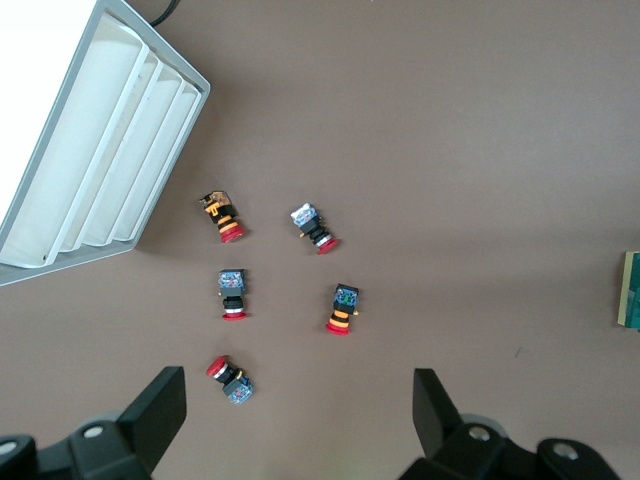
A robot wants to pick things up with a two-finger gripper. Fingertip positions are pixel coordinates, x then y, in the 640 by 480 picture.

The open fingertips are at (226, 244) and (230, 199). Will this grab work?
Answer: No

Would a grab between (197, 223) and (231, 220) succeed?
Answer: No

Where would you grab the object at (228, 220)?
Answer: [[210, 222], [240, 207]]

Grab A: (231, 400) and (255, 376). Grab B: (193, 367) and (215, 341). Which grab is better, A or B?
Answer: A

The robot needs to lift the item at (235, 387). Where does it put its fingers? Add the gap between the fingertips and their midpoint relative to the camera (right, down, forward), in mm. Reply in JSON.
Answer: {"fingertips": [[220, 387], [244, 366]], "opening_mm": 56, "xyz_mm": [-150, 219, 638]}

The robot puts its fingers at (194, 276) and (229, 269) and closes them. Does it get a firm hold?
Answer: No

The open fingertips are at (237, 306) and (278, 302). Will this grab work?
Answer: No

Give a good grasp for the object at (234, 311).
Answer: [[218, 293], [251, 293]]

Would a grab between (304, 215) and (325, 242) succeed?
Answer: No

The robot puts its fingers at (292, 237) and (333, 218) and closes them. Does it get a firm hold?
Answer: Yes

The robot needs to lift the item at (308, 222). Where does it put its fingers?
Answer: [[301, 239], [329, 219]]

